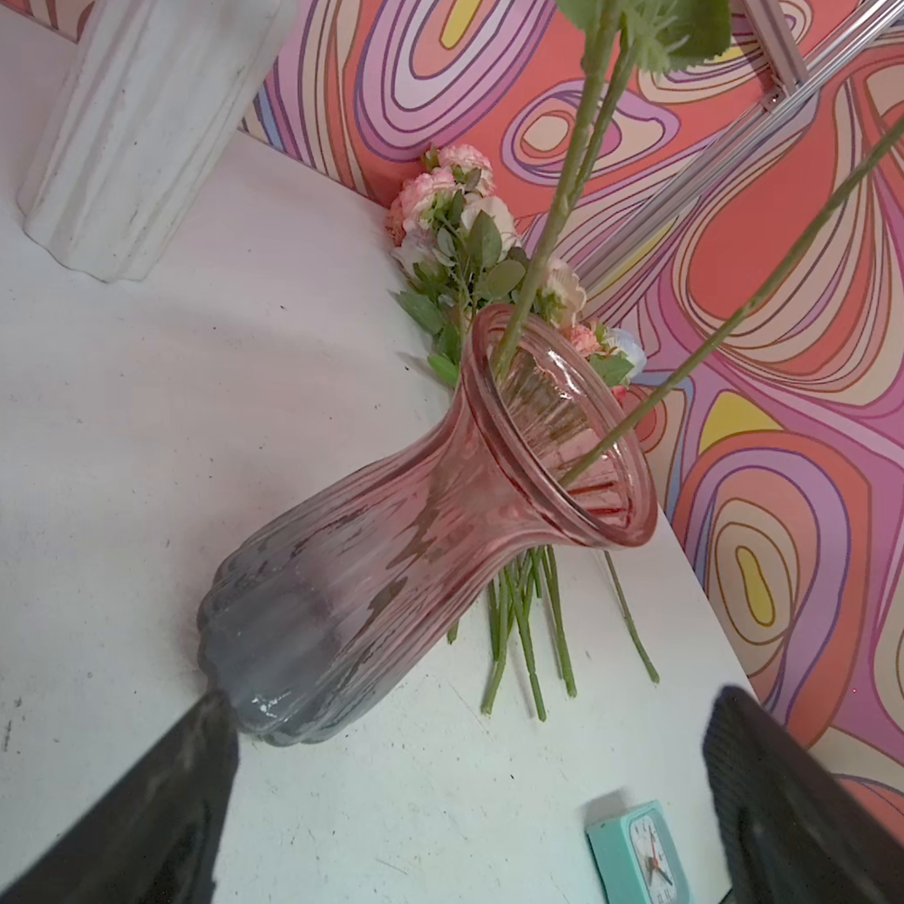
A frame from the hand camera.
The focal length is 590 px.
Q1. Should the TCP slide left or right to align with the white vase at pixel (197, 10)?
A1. left

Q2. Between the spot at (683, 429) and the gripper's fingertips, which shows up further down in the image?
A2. the gripper's fingertips

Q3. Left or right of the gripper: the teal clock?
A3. right

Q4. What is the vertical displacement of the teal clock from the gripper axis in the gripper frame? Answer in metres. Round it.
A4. down: 0.34

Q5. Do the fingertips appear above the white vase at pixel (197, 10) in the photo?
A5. no

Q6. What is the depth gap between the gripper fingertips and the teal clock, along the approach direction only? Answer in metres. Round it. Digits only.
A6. 0.15

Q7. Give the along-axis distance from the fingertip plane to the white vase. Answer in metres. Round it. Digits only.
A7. 0.26

